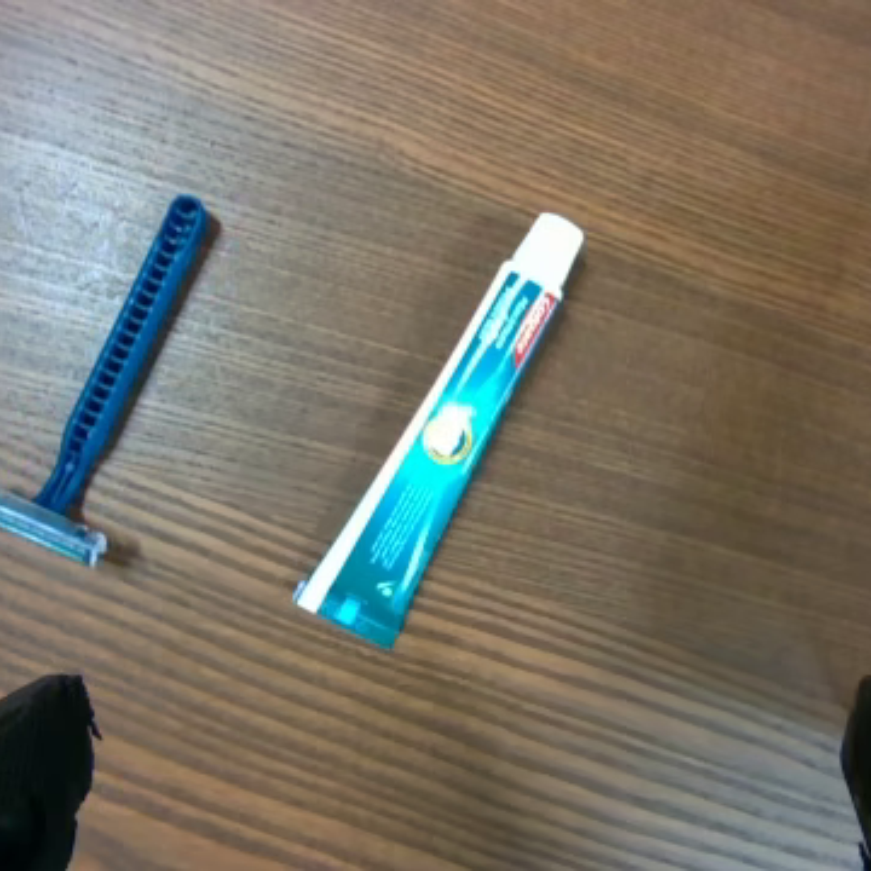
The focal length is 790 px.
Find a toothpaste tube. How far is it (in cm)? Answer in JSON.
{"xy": [361, 584], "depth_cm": 24.4}
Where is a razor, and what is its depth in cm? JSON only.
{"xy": [32, 518], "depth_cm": 22.4}
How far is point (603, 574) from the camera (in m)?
0.262
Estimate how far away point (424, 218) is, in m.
0.256
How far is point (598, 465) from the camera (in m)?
0.262
